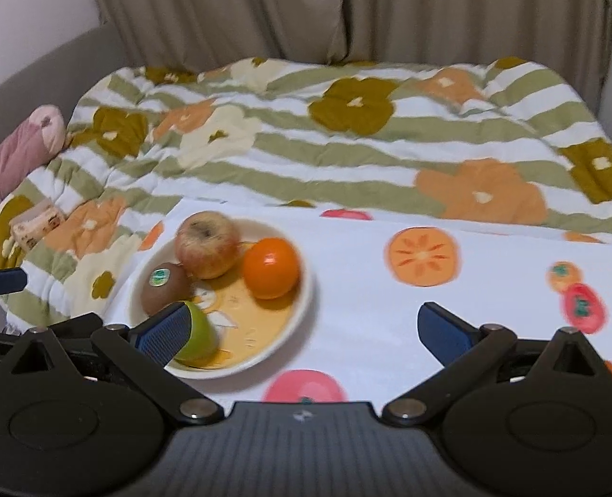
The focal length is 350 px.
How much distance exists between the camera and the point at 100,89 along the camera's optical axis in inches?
42.92

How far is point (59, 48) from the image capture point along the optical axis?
99.3 cm

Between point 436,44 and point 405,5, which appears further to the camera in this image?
point 436,44

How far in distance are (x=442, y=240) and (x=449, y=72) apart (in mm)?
908

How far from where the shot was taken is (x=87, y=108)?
41.43 inches

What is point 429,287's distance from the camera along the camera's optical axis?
345 mm

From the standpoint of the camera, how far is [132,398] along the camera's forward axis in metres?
0.06

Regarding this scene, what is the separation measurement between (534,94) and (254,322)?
3.273ft

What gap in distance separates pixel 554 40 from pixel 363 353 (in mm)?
1363

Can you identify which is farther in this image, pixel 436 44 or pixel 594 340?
pixel 436 44

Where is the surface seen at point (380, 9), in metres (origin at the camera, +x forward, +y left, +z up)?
(1.043, -0.275, 0.849)

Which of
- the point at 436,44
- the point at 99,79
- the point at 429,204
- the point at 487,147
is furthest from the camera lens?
the point at 99,79

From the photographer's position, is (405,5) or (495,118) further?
(405,5)

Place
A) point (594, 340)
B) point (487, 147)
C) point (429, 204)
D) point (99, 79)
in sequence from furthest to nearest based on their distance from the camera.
point (99, 79)
point (487, 147)
point (429, 204)
point (594, 340)

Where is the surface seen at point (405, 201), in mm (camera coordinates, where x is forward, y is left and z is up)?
(672, -194, 90)

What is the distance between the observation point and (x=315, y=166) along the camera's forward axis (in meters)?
0.82

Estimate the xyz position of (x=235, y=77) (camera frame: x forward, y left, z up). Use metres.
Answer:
(1.247, 0.275, 0.660)

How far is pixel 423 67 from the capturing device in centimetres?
111.0

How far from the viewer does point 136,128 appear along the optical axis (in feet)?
3.39

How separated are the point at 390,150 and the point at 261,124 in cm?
36.9

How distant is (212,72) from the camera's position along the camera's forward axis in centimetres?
135.2

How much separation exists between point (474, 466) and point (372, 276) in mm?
326

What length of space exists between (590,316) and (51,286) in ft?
3.22
